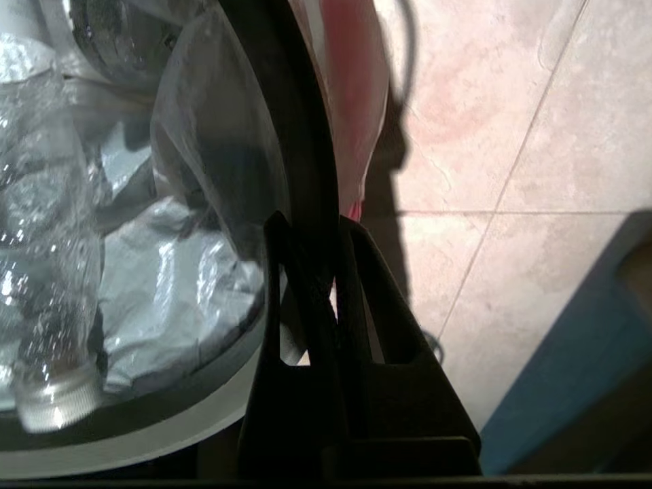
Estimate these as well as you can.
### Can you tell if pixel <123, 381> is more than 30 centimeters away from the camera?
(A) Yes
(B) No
(B) No

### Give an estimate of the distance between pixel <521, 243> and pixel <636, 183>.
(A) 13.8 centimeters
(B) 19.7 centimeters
(A) 13.8 centimeters

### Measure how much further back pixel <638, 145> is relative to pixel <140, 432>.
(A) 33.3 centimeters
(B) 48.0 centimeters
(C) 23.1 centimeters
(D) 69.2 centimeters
(A) 33.3 centimeters

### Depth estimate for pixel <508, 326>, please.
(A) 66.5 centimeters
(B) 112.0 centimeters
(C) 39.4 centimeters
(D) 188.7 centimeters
(A) 66.5 centimeters

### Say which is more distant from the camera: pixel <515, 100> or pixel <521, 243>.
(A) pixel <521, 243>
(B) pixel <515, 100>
(A) pixel <521, 243>

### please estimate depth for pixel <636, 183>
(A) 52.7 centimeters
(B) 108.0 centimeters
(A) 52.7 centimeters

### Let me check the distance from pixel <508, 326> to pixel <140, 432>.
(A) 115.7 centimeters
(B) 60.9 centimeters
(B) 60.9 centimeters

